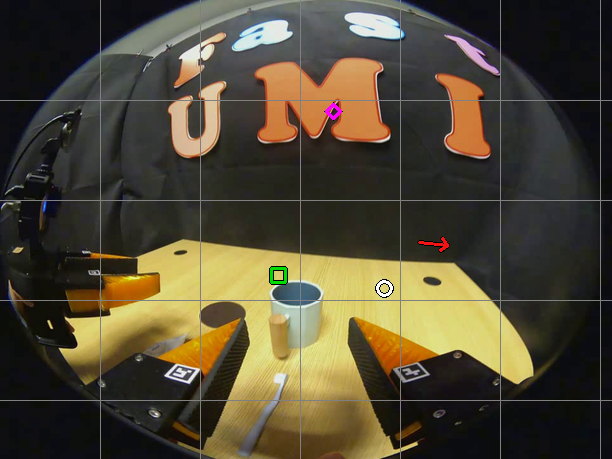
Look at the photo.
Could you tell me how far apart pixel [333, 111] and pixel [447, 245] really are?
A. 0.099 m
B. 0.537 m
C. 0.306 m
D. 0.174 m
B
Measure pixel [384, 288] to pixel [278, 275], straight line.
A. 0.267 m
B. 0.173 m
A
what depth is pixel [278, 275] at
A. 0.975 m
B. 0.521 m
B
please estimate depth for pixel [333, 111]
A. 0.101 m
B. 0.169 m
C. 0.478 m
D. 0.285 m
C
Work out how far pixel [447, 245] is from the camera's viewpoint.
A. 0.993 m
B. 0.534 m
B
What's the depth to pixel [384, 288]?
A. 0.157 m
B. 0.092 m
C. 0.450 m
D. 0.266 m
C
